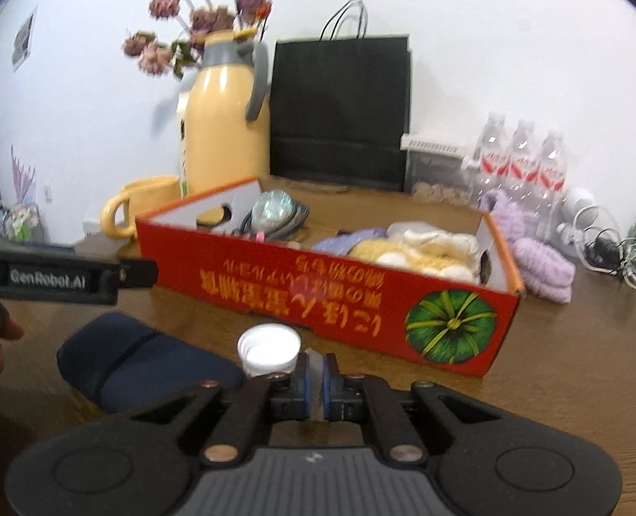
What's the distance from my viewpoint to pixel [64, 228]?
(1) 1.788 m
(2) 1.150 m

2

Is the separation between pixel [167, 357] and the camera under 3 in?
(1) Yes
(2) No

2

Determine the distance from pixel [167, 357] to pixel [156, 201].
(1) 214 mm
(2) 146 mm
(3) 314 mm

3

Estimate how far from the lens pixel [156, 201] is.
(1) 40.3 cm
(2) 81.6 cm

1

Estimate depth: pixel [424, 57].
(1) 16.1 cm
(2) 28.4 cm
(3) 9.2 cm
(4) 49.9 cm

4

